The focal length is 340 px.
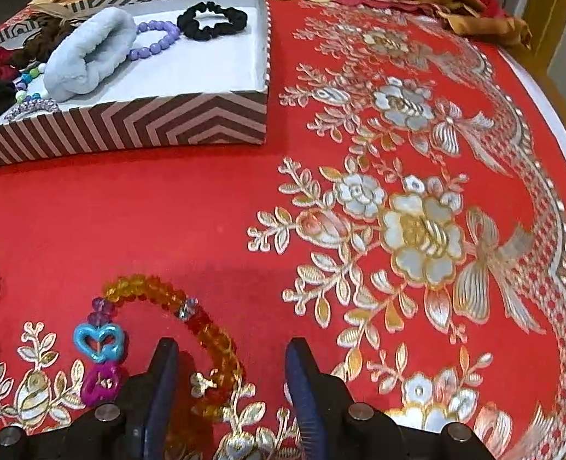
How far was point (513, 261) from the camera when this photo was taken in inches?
6.25

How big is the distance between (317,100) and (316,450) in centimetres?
20.0

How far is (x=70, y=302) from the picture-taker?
0.420ft

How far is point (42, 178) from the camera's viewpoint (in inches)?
6.52

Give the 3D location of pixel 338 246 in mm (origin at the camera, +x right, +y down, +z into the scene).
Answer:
(26, 7, 154)

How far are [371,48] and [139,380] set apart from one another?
11.95 inches

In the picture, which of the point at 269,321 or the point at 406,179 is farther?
the point at 406,179

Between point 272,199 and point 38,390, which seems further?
point 272,199

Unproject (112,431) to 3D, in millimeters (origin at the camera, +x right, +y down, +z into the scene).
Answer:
(-39, 48, 62)

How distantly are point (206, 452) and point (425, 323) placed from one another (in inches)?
4.15

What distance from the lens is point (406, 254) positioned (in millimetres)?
155

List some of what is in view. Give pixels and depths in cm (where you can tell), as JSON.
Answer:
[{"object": "amber bead strand", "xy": [218, 345]}, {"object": "black scrunchie", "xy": [213, 20]}, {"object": "striped box", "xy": [136, 124], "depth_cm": 16.0}]

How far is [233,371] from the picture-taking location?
0.119 meters

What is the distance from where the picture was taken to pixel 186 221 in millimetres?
156

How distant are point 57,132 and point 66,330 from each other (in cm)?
11.2

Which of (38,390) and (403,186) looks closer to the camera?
(38,390)

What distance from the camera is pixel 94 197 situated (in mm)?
160

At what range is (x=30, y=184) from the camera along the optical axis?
0.163 metres
